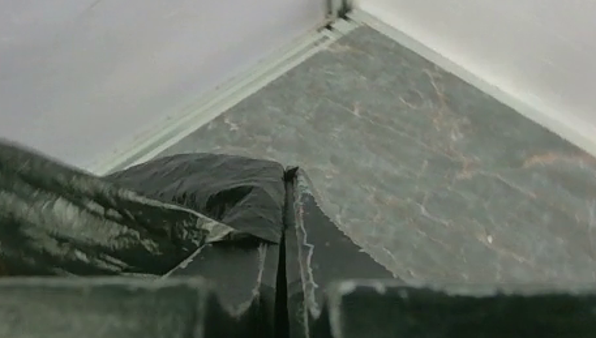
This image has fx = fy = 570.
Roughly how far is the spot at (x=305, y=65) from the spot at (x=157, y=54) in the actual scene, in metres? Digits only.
0.176
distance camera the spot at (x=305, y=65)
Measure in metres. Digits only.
0.679
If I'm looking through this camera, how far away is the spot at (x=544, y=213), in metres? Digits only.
0.528
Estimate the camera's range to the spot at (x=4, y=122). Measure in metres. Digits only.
0.555
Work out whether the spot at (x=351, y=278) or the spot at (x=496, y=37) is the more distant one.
spot at (x=496, y=37)
